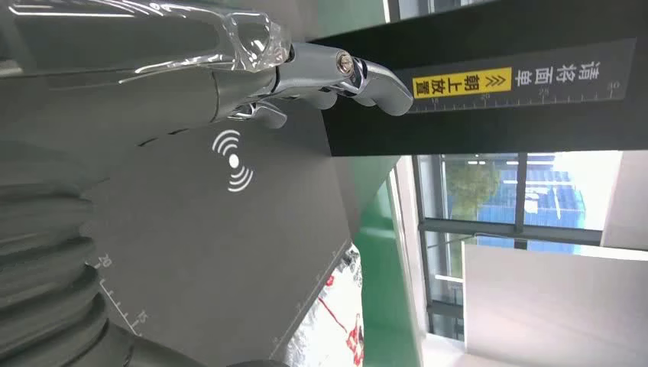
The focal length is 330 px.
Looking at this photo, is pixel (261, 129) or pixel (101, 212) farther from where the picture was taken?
The farther one is pixel (261, 129).
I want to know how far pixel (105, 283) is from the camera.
Estimated at 18.6 cm.
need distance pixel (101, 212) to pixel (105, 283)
About 4.0 cm.
